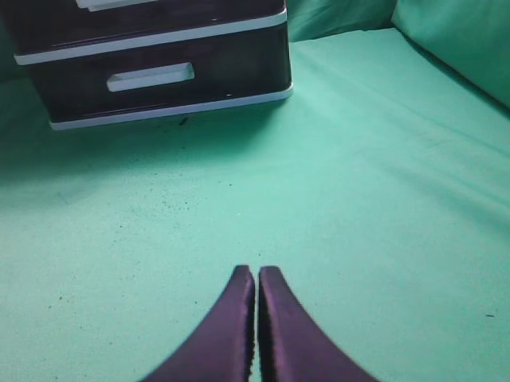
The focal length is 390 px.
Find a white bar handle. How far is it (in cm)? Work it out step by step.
Location: (181, 72)
Opposite edges: (107, 84), (193, 71)
Span in the image = sqrt((193 - 107)^2 + (84 - 71)^2) = 87 px
Actual span: about 10.0 cm
Depth = focal length * actual span / span in the image = 390 * 10.0 / 87 = 44.8 cm
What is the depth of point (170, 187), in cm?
37.9
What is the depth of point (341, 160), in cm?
36.8
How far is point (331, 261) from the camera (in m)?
0.277
